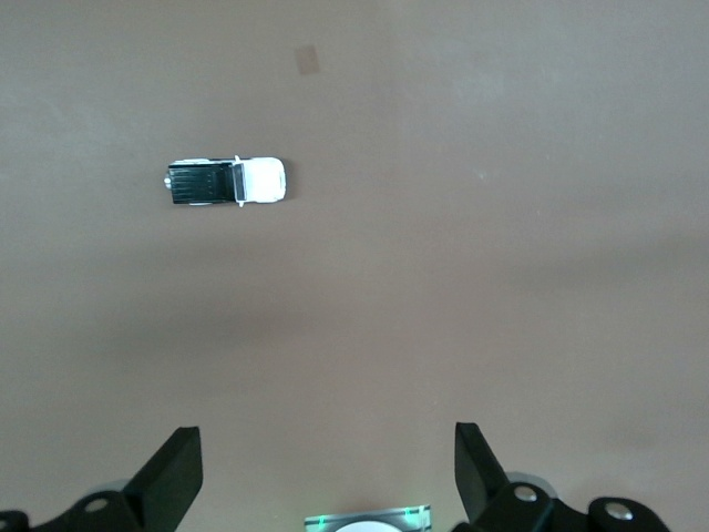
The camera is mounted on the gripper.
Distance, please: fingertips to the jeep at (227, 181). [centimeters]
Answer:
38.0 cm in a straight line.
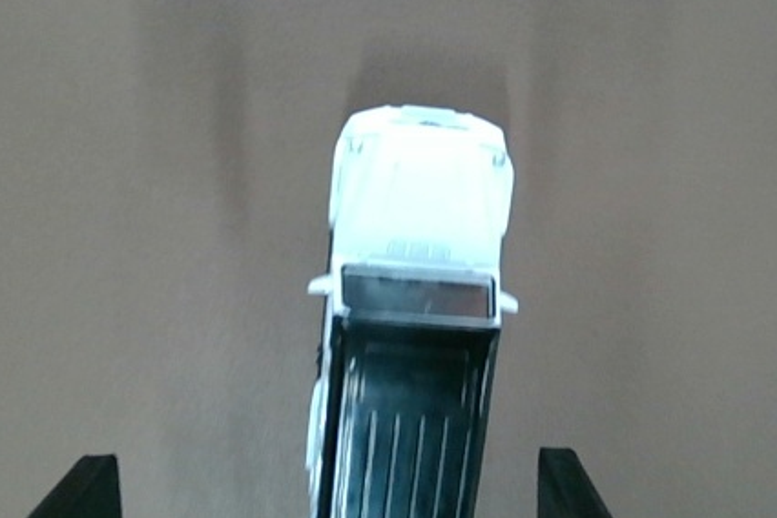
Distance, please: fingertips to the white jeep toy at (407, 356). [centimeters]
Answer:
3.2 cm in a straight line.
